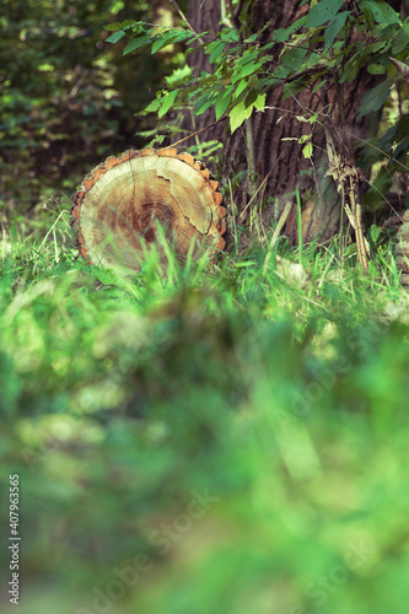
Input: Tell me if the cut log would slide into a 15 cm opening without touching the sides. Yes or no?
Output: No.
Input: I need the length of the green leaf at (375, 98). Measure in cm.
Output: Approximately 12 cm.
